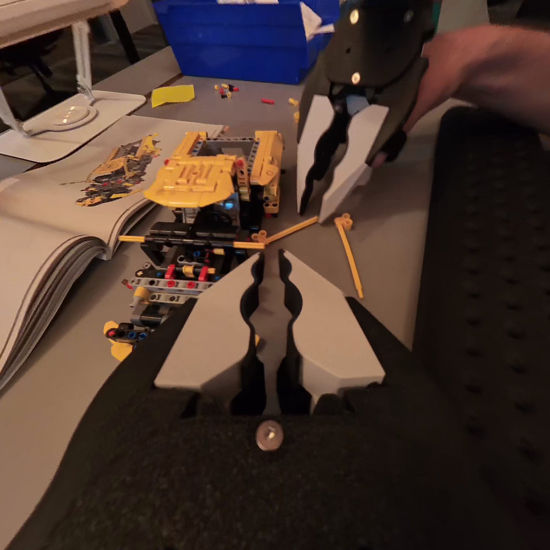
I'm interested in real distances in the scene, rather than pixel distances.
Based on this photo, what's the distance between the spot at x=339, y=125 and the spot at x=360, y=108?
0.8 inches.

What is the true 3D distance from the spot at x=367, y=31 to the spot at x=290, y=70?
11.9 inches.

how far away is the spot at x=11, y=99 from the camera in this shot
81.0 inches.

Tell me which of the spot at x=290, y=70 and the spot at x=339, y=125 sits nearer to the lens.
The spot at x=339, y=125.

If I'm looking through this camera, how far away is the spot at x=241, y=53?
16.4 inches.

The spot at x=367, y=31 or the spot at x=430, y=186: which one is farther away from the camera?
The spot at x=430, y=186.

